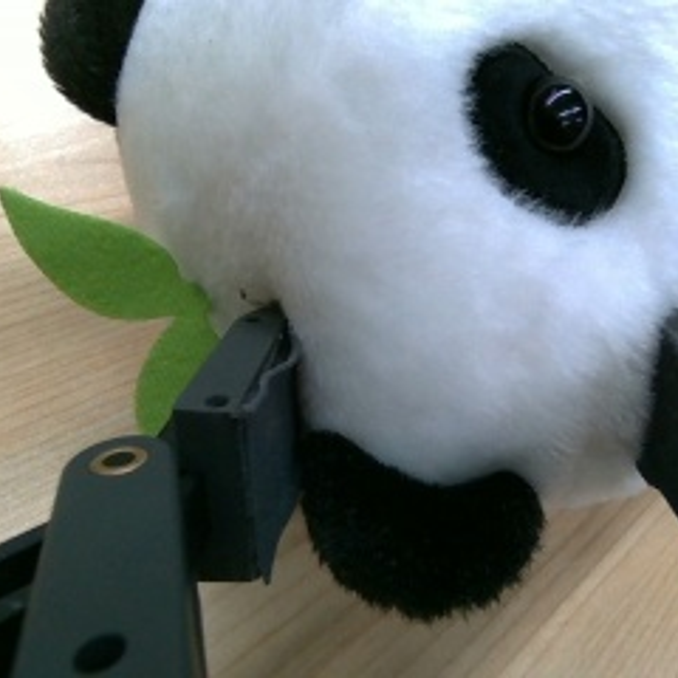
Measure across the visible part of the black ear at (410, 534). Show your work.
Real size ≈ 3.1 cm
Endpoints: (304, 511), (528, 560)
Apparent size = √((528 - 304)² + (560 - 511)²) = 229 px
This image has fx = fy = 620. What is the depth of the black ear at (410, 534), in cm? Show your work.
Distance from the camera = focal length × real size / apparent size = 620 × 3.1 / 229 = 8.4 cm
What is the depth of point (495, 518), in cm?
8.2
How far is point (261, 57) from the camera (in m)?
0.080
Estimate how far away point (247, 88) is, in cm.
8.2
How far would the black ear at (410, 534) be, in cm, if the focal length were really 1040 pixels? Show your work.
Distance from the camera = focal length × real size / apparent size = 1040 × 3.1 / 229 = 14.1 cm
